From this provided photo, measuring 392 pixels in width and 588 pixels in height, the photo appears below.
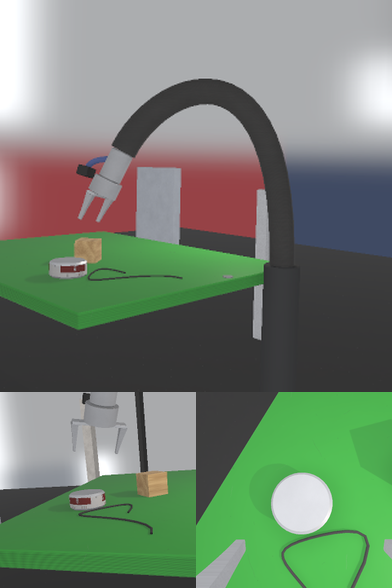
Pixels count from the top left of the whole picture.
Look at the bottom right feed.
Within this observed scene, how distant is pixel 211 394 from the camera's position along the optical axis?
118.7 centimetres

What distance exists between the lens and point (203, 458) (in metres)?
1.074

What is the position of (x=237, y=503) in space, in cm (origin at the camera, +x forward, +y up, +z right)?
(25.0, -2.3, -9.7)

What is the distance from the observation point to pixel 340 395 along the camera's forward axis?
0.831 ft

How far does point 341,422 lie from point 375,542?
195 mm

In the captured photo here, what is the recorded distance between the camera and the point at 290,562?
21.4cm

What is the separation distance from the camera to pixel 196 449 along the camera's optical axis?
1.102m

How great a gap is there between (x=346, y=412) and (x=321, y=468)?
10.7 cm

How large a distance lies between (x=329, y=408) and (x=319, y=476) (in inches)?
4.91

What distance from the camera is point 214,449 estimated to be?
3.511ft

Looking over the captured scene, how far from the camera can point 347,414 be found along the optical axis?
0.800 ft

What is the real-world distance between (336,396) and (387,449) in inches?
5.10

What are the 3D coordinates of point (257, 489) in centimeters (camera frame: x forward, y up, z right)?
(24.8, 0.0, -6.1)

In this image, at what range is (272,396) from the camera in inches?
42.02
